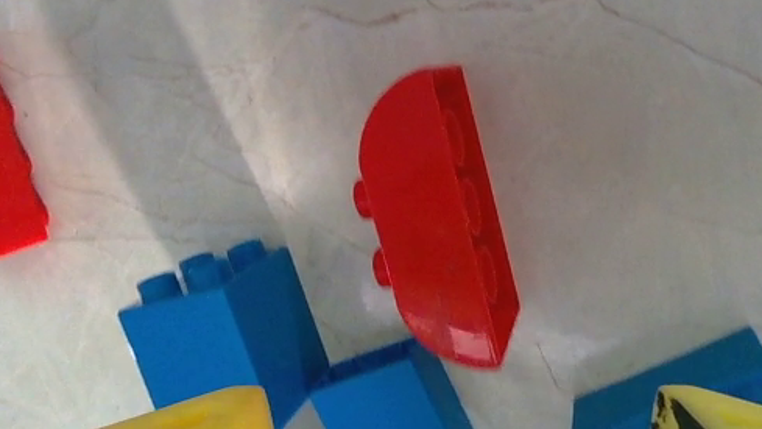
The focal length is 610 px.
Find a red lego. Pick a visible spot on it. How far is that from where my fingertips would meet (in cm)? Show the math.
Where the fingertips would meet: pixel (460, 418), depth ≈ 9.3 cm
Red lego: pixel (424, 189), depth ≈ 12.4 cm
Ahead = object depth - fingertip depth = 12.4 - 9.3 = 3.1 cm
Right of the fingertips ≈ -0.7 cm
Down from the fingertips ≈ -3.5 cm
Straight-line distance = √(ahead² + right² + down²) = √(3.1² + (-0.7)² + (-3.5)²) = 4.7 cm
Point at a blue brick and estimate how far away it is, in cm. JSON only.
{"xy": [242, 326], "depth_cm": 14.2}
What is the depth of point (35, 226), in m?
0.176
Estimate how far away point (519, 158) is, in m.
0.149
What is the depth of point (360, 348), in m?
0.170
